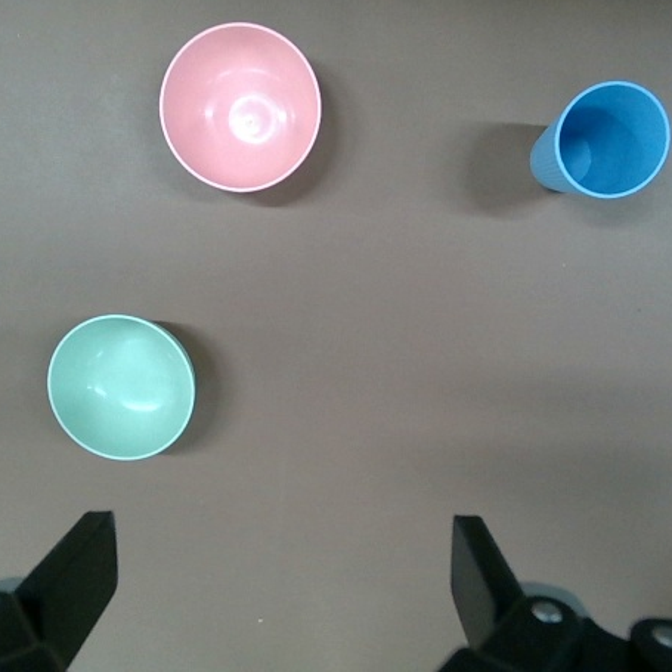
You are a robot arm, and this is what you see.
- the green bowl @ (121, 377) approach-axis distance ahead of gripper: 39.6 centimeters
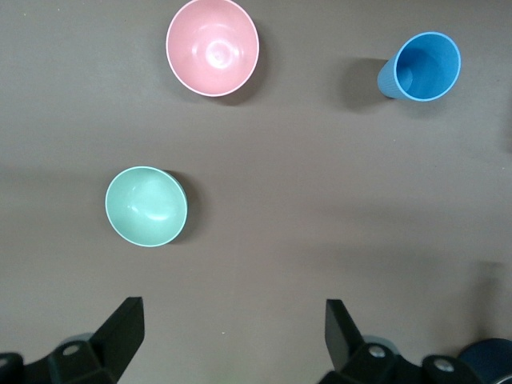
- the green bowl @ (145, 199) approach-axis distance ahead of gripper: 38.6 centimeters
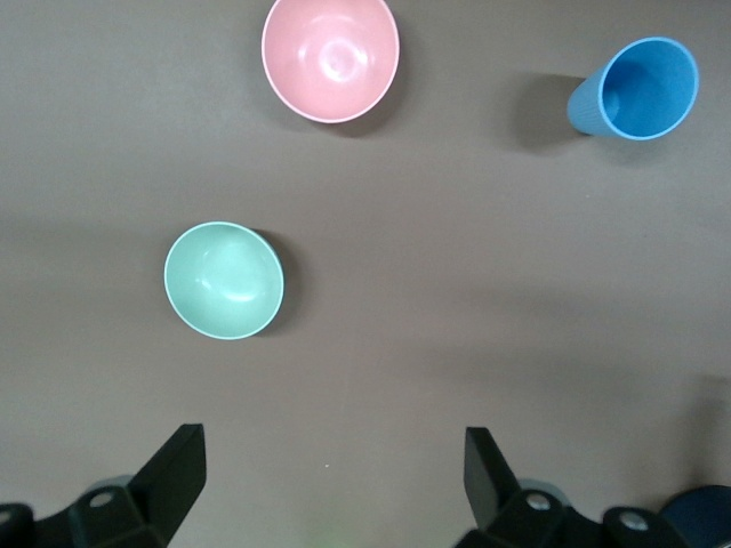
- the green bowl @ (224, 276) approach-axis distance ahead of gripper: 38.0 centimeters
